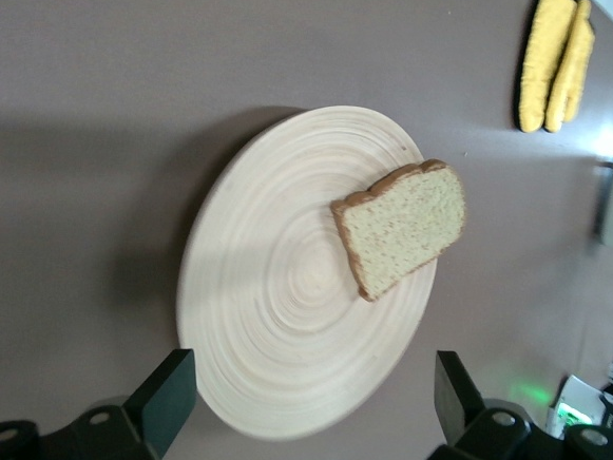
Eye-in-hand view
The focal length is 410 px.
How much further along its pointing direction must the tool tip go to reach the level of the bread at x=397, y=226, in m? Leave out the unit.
0.257
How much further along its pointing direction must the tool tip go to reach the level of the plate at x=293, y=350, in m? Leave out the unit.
0.217
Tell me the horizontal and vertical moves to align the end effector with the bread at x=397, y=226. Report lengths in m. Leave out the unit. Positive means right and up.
[+0.067, +0.034]
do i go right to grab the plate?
no
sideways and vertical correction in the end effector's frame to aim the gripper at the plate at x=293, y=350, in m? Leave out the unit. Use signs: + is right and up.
[-0.035, -0.080]
